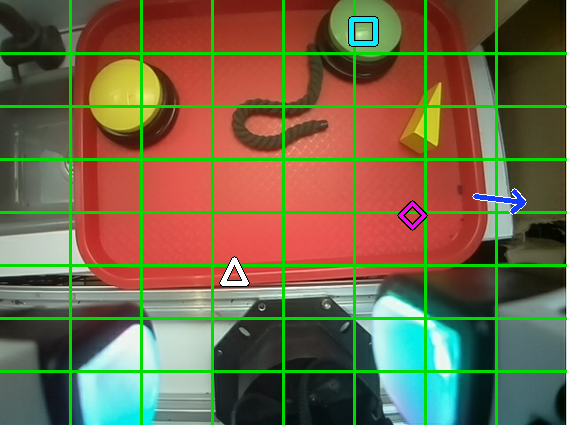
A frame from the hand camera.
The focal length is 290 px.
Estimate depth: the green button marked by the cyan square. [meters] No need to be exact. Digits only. 0.27
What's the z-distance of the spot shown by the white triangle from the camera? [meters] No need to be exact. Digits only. 0.29
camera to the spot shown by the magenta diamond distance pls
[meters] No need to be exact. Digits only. 0.30
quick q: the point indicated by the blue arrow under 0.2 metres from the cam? no
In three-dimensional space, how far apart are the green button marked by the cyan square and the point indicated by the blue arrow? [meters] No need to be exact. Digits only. 0.24
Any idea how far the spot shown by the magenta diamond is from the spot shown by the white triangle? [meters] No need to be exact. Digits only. 0.19
